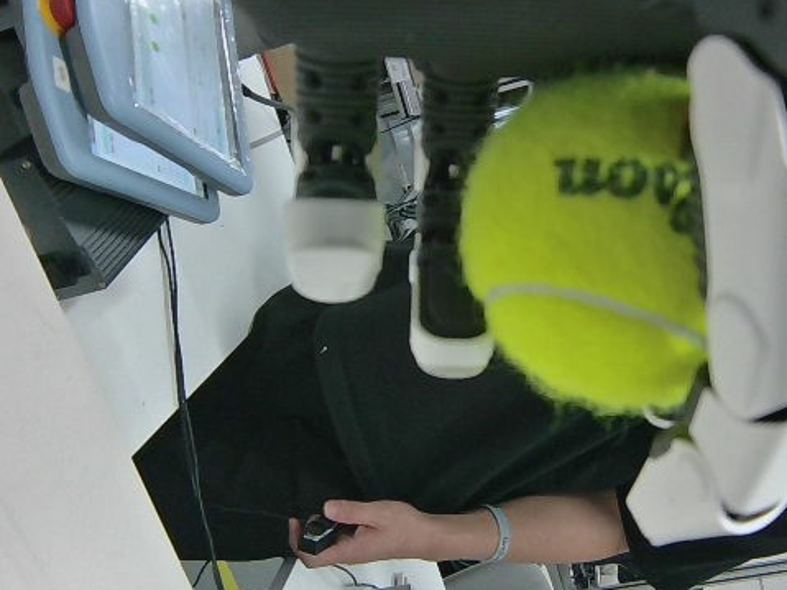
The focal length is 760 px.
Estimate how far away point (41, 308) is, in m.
0.530
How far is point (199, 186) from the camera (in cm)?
71.3
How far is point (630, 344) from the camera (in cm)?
13.1
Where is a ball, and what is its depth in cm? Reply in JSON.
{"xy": [580, 232], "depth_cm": 12.6}
